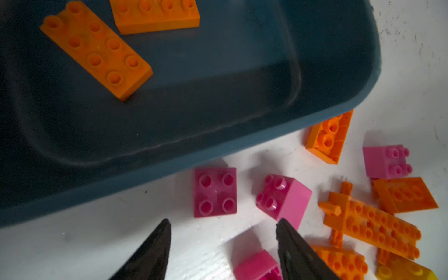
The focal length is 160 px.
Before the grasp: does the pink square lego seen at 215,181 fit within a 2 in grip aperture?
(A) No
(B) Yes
(B) Yes
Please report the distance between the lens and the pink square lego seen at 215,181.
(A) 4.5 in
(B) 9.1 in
(A) 4.5 in
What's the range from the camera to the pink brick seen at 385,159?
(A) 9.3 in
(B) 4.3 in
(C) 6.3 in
(C) 6.3 in
